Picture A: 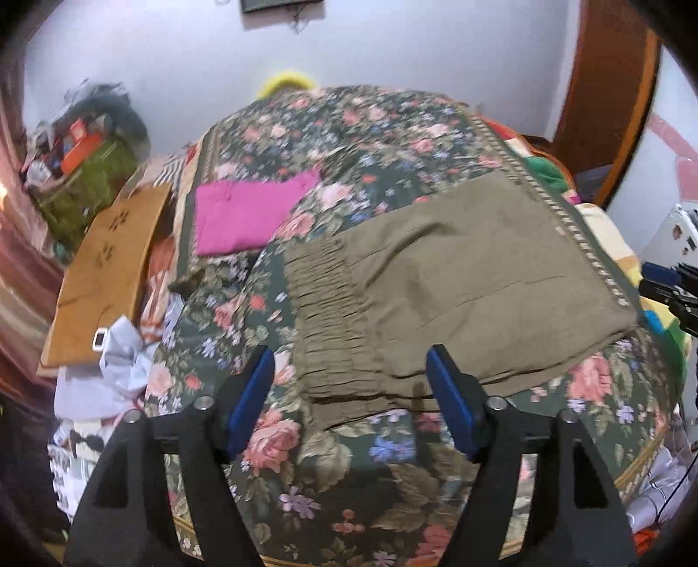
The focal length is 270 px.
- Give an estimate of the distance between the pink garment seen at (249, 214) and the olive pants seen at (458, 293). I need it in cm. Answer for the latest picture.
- roughly 37.4 cm
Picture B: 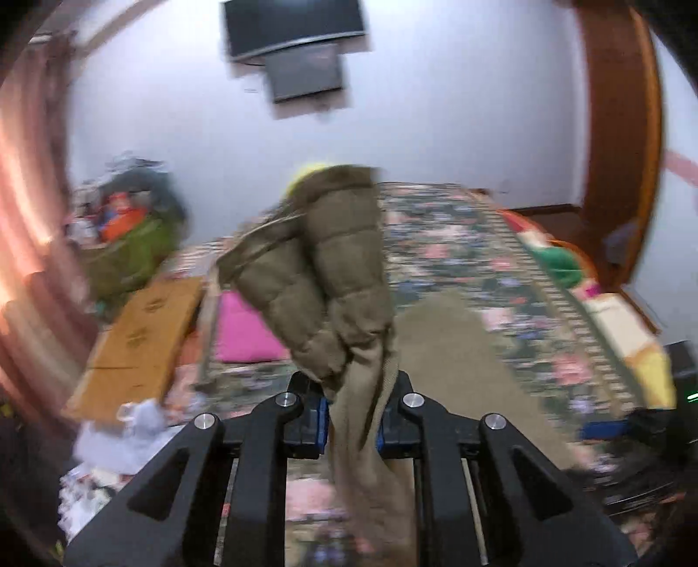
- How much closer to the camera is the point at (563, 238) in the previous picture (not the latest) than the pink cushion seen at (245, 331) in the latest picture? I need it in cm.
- 16.1 cm
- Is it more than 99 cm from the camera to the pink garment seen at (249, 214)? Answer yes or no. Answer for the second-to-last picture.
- no
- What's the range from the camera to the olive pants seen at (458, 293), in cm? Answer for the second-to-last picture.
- roughly 20.3 cm
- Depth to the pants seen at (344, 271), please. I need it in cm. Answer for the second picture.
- roughly 8.0 cm
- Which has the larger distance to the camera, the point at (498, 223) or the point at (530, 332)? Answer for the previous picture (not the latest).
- the point at (498, 223)
